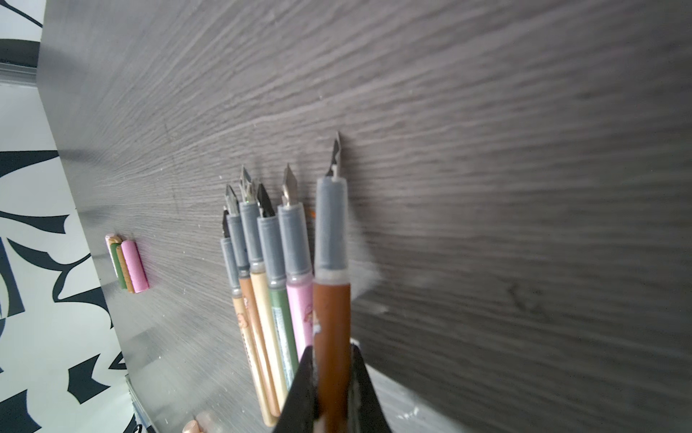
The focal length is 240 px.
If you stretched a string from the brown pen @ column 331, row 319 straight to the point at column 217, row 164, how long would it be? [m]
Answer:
Looks like 0.104 metres.
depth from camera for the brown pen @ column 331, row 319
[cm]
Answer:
Its depth is about 7.1 centimetres.
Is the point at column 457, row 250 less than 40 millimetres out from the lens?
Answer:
Nope.
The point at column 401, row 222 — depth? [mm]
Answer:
Maybe 75 millimetres.
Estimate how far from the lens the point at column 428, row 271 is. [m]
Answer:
The camera is 0.073 metres from the point at column 428, row 271.
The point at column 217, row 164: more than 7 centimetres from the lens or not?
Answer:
Yep.
